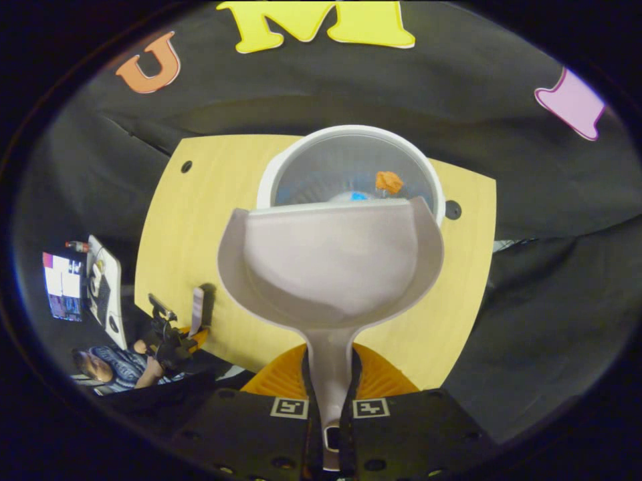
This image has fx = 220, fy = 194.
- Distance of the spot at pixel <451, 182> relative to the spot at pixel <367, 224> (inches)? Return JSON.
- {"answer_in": 17.1}
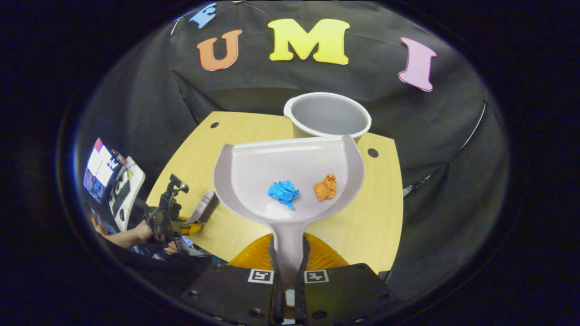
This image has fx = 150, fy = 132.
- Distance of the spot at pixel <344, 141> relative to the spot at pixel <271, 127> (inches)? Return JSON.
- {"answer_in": 19.3}
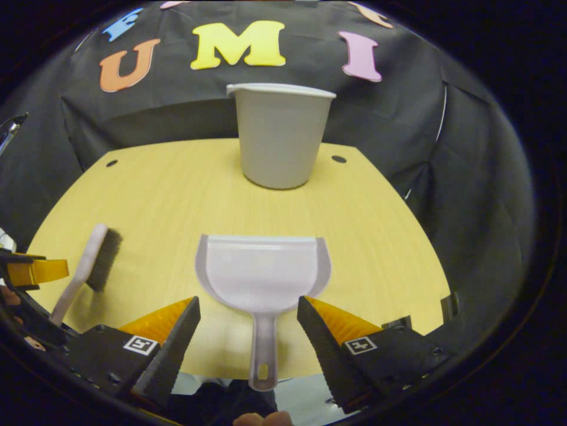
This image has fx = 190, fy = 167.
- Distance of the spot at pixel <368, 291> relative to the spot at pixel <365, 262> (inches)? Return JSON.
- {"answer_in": 2.3}
